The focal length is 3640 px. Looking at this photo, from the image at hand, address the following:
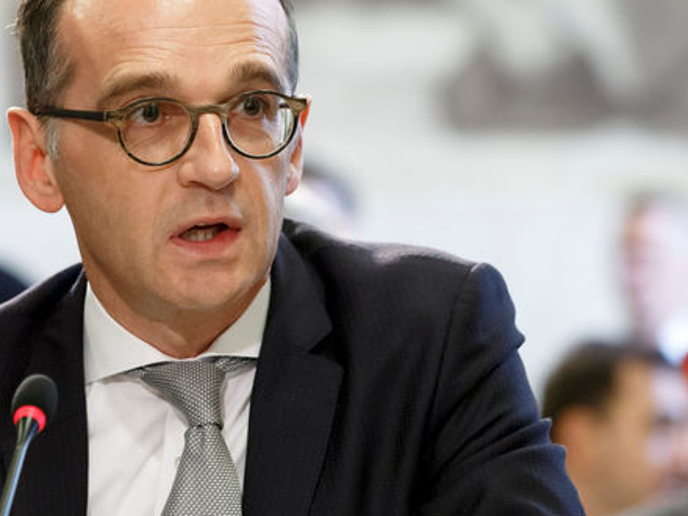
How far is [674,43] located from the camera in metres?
13.5

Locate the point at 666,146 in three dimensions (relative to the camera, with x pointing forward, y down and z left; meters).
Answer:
(13.52, -0.41, -1.19)

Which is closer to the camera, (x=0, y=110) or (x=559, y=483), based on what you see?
(x=559, y=483)

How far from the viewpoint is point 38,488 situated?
4422 mm

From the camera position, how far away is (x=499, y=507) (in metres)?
4.16

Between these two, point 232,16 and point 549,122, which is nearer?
point 232,16

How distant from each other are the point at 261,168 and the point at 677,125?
30.5 feet

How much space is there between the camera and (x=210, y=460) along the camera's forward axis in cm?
444

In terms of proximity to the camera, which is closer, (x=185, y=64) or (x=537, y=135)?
(x=185, y=64)

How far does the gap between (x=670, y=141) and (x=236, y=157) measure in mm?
9342

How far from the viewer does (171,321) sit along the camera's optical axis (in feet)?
15.0

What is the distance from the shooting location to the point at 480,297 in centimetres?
453

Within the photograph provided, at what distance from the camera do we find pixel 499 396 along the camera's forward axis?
438 centimetres

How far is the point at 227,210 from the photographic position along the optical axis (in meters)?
4.29

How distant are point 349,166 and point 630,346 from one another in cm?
431

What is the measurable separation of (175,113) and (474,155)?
9343 mm

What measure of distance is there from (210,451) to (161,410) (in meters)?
0.20

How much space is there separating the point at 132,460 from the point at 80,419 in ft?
0.28

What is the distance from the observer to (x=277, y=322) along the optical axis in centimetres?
458

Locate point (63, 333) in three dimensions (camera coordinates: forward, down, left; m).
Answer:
(4.71, 0.10, 0.36)

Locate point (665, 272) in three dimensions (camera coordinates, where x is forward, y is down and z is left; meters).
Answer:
(13.04, 0.05, -1.15)
